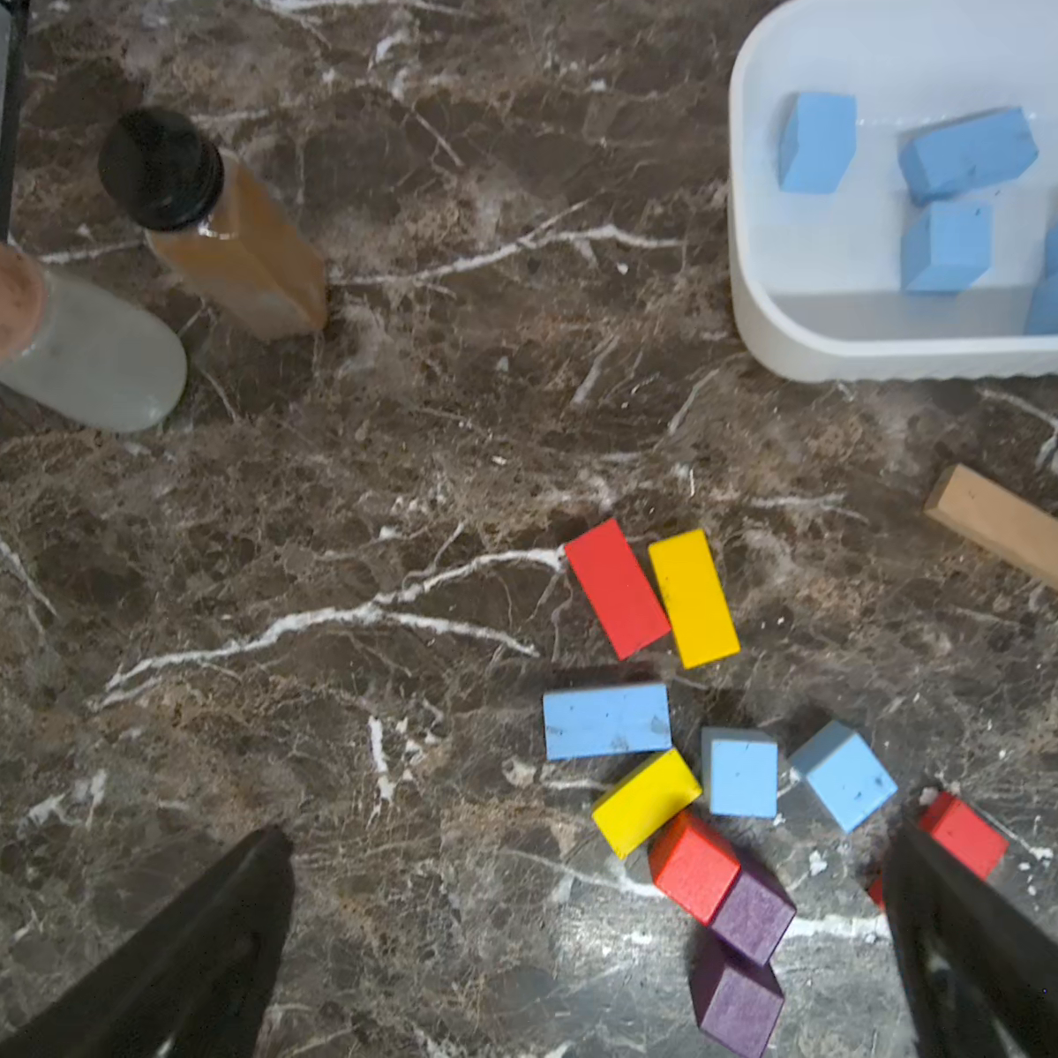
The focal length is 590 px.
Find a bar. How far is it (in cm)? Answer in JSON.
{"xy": [607, 721], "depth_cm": 28.4}
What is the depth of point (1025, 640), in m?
0.296
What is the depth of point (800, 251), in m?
0.321
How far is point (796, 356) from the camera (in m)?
0.268
